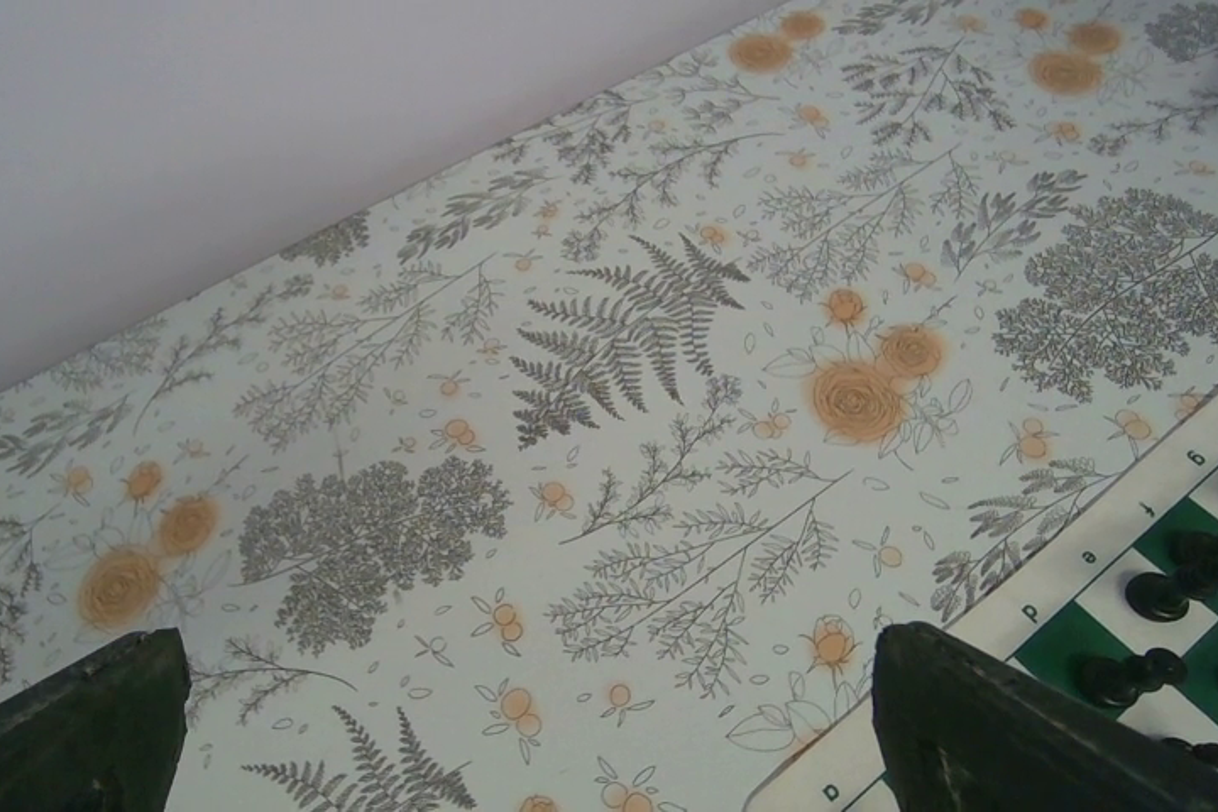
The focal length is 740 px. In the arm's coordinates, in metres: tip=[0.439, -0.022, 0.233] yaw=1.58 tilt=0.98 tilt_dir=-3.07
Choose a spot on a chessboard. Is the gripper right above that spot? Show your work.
Chessboard: pixel (1064, 618)
Where the gripper would land: (584, 784)
Offset right in the image ≈ 0.198 m
Offset up in the image ≈ 0.056 m
Image right, in the arm's axes = (cos(yaw), sin(yaw)) = (cos(1.58), sin(1.58)) = (-0.009, 1.000)
Image up, in the arm's axes = (-sin(yaw), cos(yaw)) = (-1.000, -0.009)
Move = offset right × image right + offset up × image up = 0.198 × (-0.009, 1.000) + 0.056 × (-1.000, -0.009) = (-0.058, 0.197) m
Goal = tip + move = (0.439, -0.022) + (-0.058, 0.197) = (0.381, 0.175) m
Distance to move = √((-0.058)² + 0.197²) = 0.205 m
Lined up (within 0.02 m)? 0.205 ≥ 0.02, so no
